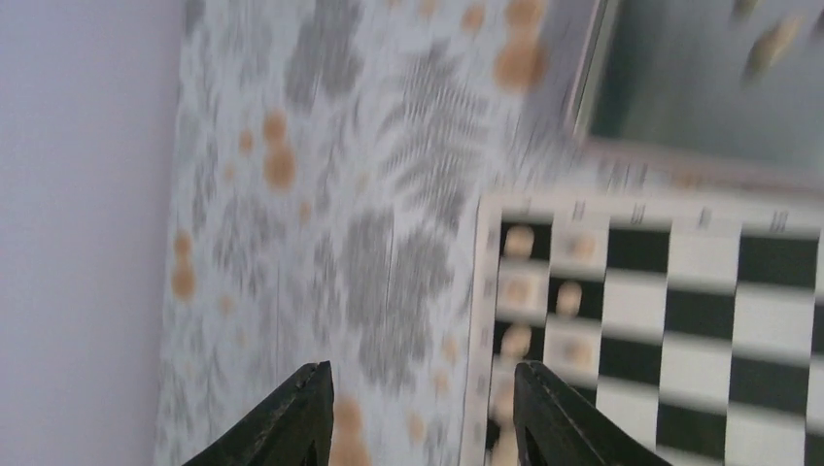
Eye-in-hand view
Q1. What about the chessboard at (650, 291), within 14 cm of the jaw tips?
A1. no

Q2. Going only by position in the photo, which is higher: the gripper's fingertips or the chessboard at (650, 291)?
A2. the chessboard at (650, 291)

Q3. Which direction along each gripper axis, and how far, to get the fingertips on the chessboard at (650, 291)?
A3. right: 15.2 cm, down: 8.1 cm, forward: 16.3 cm

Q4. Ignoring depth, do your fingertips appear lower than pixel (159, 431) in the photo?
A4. no

